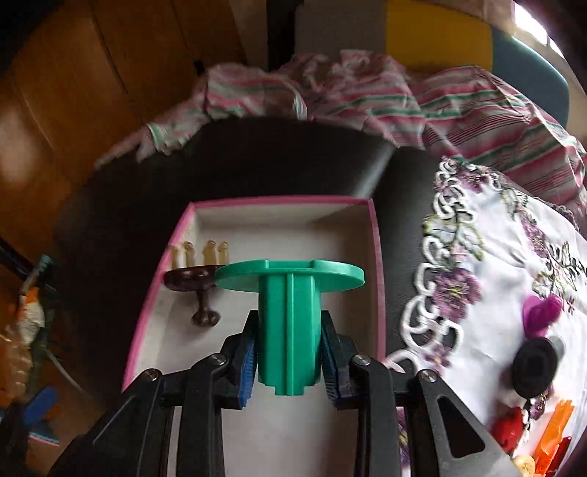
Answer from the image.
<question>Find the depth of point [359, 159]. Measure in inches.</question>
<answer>11.2 inches</answer>
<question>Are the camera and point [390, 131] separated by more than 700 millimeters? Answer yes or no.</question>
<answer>no</answer>
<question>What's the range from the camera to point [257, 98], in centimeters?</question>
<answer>45.4 centimeters</answer>
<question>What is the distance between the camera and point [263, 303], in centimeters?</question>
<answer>9.9 centimeters</answer>
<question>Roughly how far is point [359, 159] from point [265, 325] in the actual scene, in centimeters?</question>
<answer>27.5 centimeters</answer>
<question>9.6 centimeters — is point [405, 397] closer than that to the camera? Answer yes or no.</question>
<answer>yes</answer>
